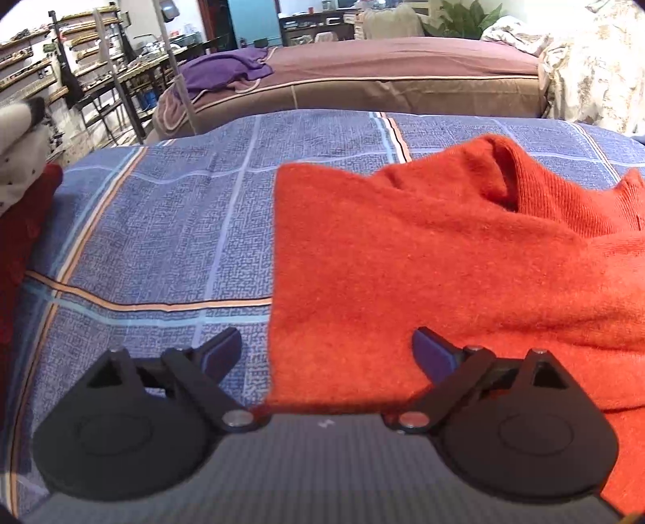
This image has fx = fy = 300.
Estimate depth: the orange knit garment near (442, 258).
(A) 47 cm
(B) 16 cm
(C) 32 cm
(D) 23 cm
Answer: (B)
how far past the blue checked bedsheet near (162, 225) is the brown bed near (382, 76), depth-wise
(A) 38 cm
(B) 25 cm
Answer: (A)
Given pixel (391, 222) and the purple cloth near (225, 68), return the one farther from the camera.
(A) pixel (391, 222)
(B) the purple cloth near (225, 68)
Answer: (B)
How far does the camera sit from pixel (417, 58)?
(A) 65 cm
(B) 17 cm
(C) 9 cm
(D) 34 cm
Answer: (A)
